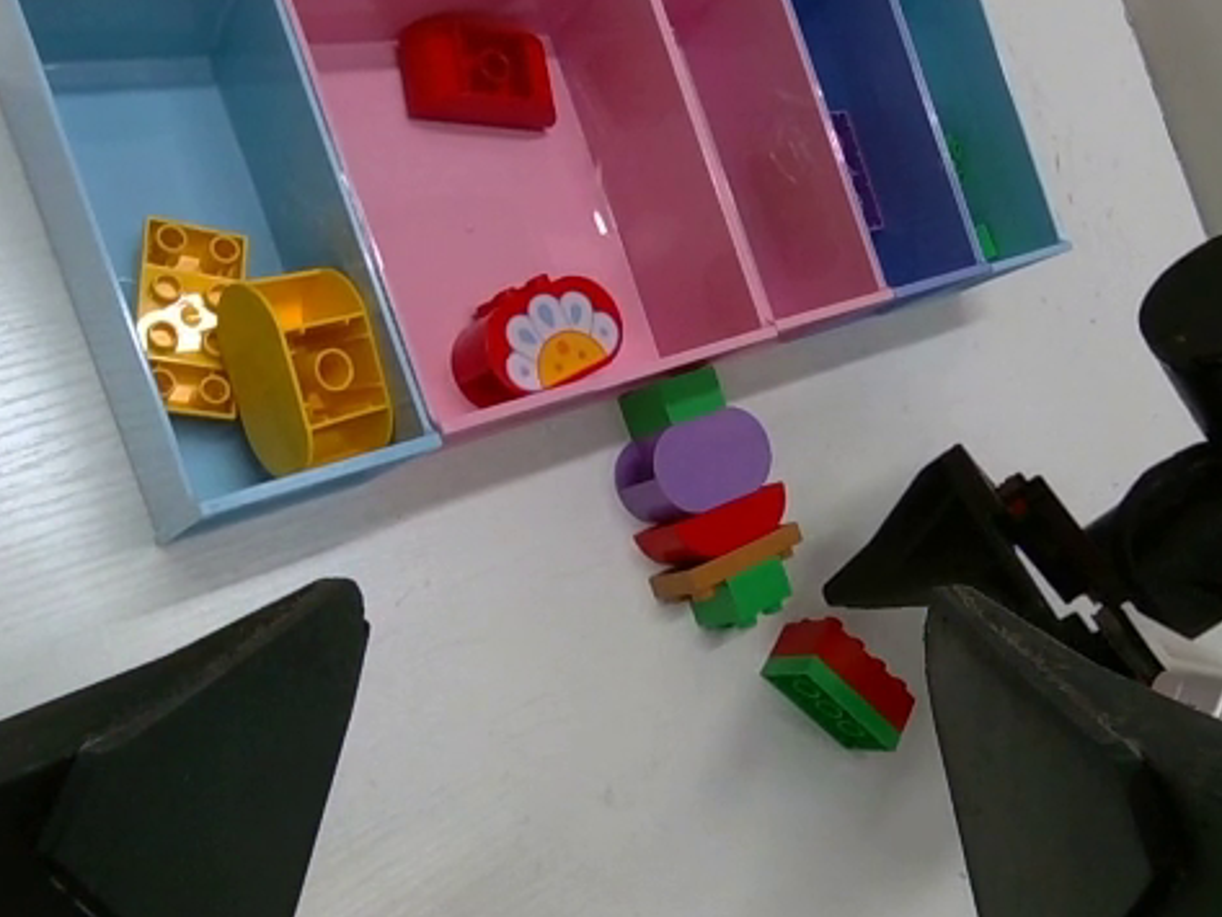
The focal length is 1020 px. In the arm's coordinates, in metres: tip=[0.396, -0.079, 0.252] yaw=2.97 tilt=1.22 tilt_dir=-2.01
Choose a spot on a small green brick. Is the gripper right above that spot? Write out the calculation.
Small green brick: pixel (691, 393)
Where the gripper would land: (256, 688)
Offset right in the picture ≈ 0.155 m
Offset up in the picture ≈ 0.126 m
Picture right, in the arm's axes = (cos(yaw), sin(yaw)) = (cos(2.97), sin(2.97)) = (-0.985, 0.171)
Picture up, in the arm's axes = (-sin(yaw), cos(yaw)) = (-0.171, -0.985)
Move = offset right × picture right + offset up × picture up = 0.155 × (-0.985, 0.171) + 0.126 × (-0.171, -0.985) = (-0.174, -0.098) m
Target = tip + move = (0.396, -0.079) + (-0.174, -0.098) = (0.222, -0.177) m
Distance to move = √((-0.174)² + (-0.098)²) = 0.200 m
Lined up (within 0.02 m)? 0.200 ≥ 0.02, so no
